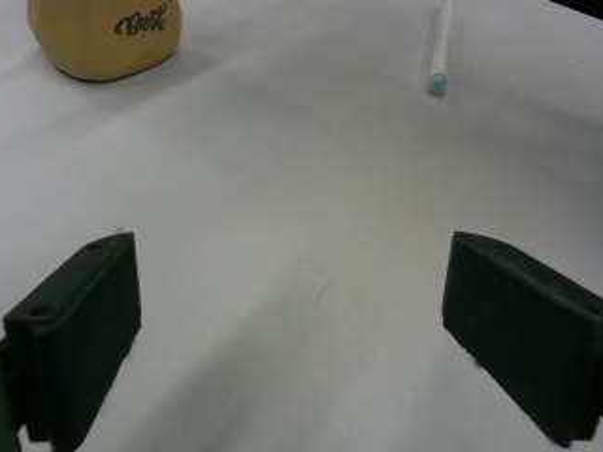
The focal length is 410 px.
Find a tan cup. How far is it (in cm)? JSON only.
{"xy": [106, 38], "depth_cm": 21.1}
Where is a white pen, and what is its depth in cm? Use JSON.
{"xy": [436, 81], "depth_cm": 27.1}
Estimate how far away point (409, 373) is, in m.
0.152
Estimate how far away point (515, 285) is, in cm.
7.6
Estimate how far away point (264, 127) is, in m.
0.231
